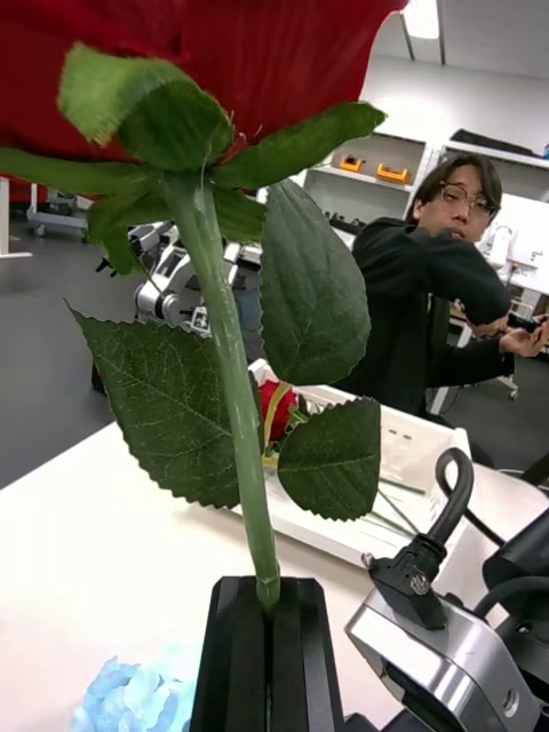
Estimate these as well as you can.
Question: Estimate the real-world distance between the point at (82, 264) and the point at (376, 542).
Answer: 4.53 m

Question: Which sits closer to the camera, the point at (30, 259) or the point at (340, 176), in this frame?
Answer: The point at (30, 259)

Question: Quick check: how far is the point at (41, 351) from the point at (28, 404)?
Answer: 0.61 m

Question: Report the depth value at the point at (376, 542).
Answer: 0.59 m

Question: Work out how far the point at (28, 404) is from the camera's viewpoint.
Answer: 2.07 m

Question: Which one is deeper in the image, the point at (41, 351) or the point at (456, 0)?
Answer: The point at (456, 0)

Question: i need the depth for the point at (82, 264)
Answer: 4.45 m

